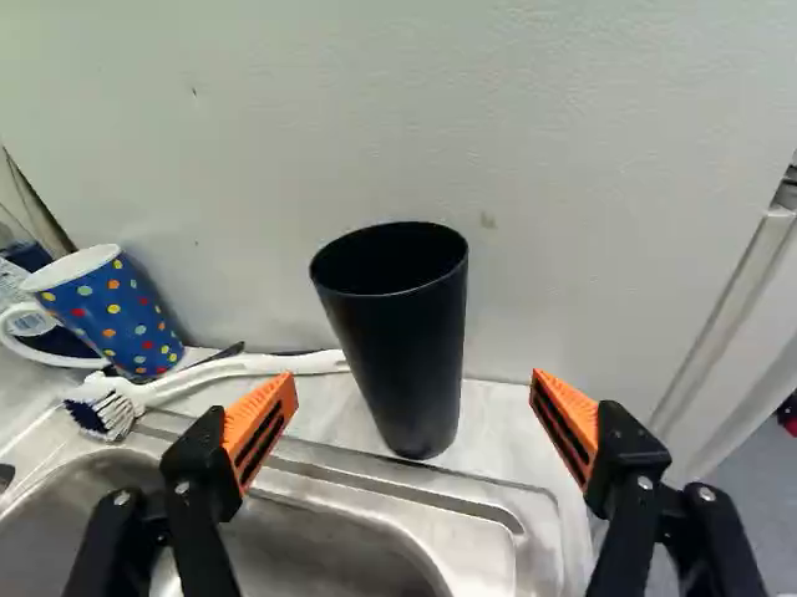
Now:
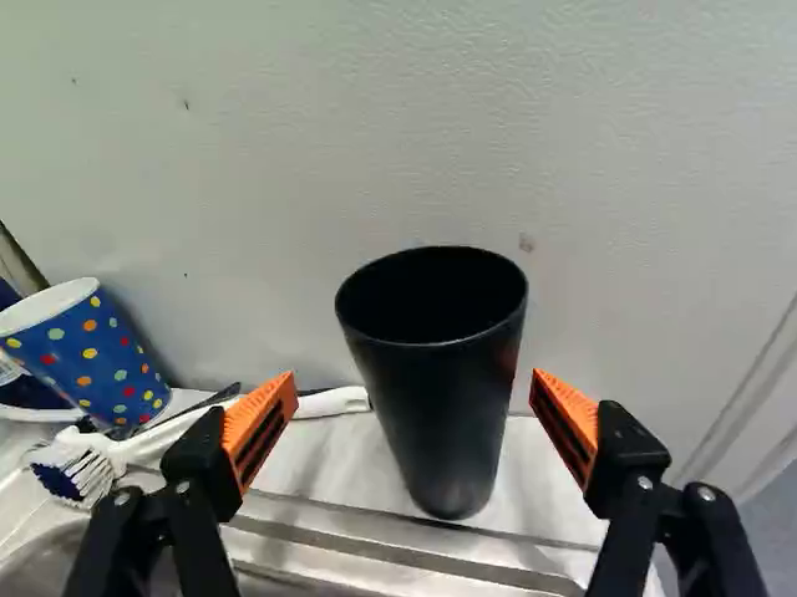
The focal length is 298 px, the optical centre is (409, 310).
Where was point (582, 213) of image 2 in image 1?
[534, 196]
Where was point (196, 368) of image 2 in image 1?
[205, 329]
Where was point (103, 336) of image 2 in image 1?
[125, 294]
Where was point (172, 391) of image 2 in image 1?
[185, 348]
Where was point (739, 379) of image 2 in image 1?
[682, 354]
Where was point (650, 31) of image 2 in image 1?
[588, 32]
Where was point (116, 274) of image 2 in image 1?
[134, 241]
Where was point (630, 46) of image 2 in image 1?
[571, 46]
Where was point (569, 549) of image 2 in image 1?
[511, 486]
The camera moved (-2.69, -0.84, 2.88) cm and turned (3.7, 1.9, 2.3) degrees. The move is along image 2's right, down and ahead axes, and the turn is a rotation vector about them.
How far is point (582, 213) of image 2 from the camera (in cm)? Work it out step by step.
Match in image 1: (534, 196)
Lens distortion: small
With the camera's turn undone = (534, 196) rotated by (-3.7, -1.9, -2.3) degrees = (516, 214)
Disparity in x = 516 - 582 = -66 px
Pixels from centre = 516 - 409 = 107 px
Depth = (focal length * move right - pixels from centre * move ahead) / disparity = (298 * (-2.69) - 107 * 2.88) / (-66) = (-801.62 - 308.16) / (-66) = -1109.78 / (-66) = 16.8 cm
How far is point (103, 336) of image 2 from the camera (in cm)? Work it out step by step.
Match in image 1: (125, 294)
Lens distortion: small
With the camera's turn undone = (125, 294) rotated by (-3.7, -1.9, -2.3) degrees = (106, 325)
Disparity in y = 325 - 336 = -11 px
Pixels from centre = 325 - 310 = 15 px
Depth = (focal length * move down - pixels from centre * move ahead) / disparity = (298 * (-0.84) - 15 * 2.88) / (-11) = (-250.32 - 43.2) / (-11) = -293.52 / (-11) = 26.7 cm
